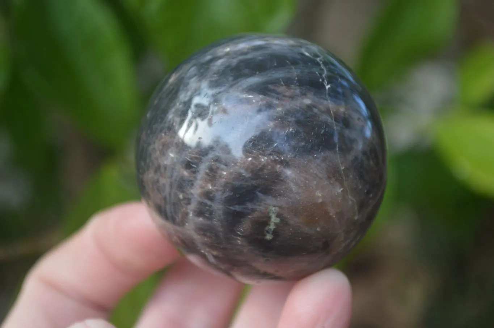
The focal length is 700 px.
1. For a two-finger grasp, how wide is the dark mineral sphere @ (262,159)?
Options: 13.8 cm | 5.8 cm | 9.0 cm | 3.8 cm
5.8 cm
2. How far is the dark mineral sphere @ (262,159) from me, looking through this camera?
Options: 15.6 cm | 73.1 cm | 33.8 cm | 158.2 cm
15.6 cm
